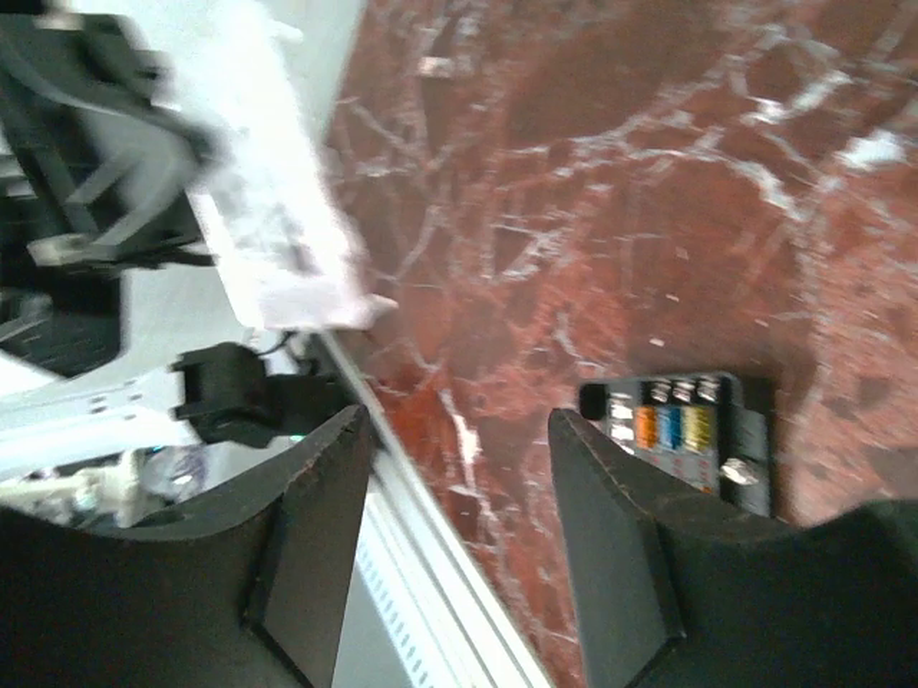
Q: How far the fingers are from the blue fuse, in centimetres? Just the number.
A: 14.7
